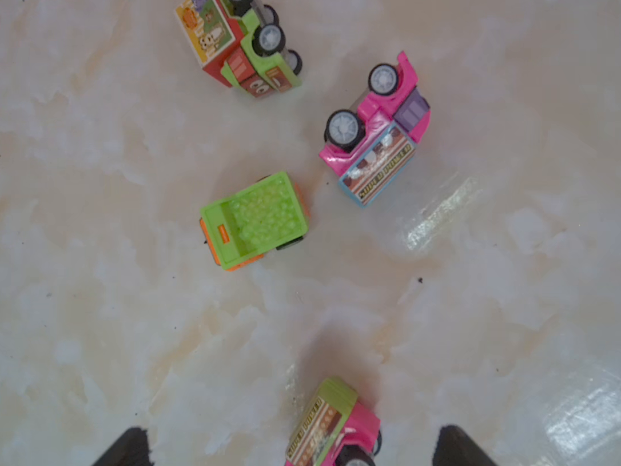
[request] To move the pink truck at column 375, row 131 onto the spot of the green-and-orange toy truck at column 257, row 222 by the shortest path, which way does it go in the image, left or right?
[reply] left
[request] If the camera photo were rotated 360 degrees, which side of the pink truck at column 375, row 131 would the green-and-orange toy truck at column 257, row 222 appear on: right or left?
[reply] left
